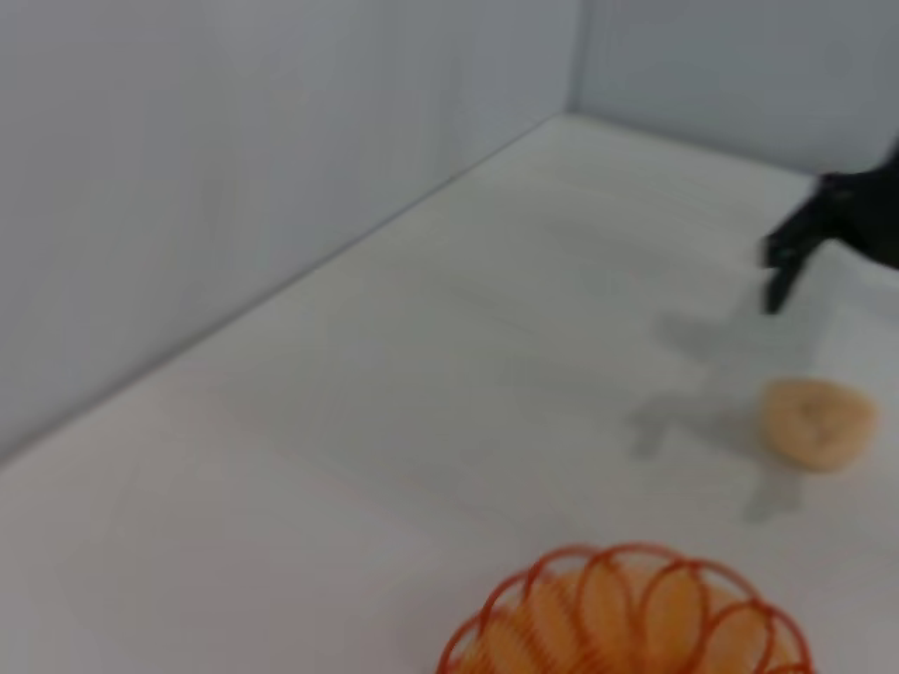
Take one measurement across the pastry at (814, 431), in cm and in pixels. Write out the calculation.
True span ≈ 5.6 cm
Edge pixels: (808, 471), (823, 381)
Span in the image = √((823 - 808)² + (471 - 381)²) = 91 px
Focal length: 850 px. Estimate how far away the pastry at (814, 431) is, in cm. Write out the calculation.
Distance = focal length × true span / span in the image = 850 × 5.6 / 91 = 52.3 cm
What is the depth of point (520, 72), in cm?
82.2
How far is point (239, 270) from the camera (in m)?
0.563
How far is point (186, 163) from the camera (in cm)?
48.4
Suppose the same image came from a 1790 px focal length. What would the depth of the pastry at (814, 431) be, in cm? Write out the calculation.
Distance = focal length × true span / span in the image = 1790 × 5.6 / 91 = 110.2 cm
